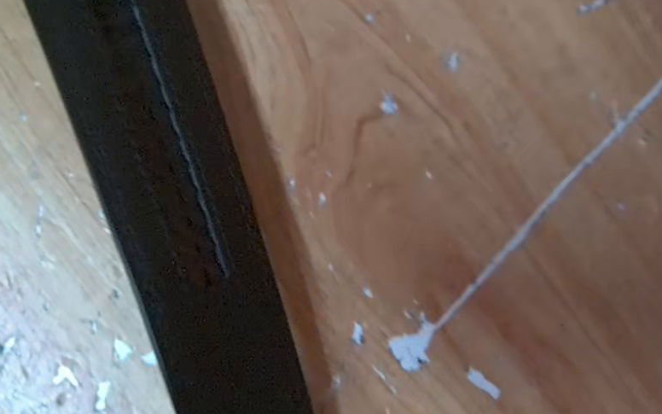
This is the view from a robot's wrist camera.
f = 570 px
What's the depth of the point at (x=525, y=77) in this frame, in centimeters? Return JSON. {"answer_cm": 14.9}
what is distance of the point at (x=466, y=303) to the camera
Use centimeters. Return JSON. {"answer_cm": 15.3}
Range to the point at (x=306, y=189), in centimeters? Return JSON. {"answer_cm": 14.7}
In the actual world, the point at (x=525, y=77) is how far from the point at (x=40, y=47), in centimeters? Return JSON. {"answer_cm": 12.2}
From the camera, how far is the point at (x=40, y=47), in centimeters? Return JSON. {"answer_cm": 13.7}
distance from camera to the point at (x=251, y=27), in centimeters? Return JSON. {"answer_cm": 14.2}
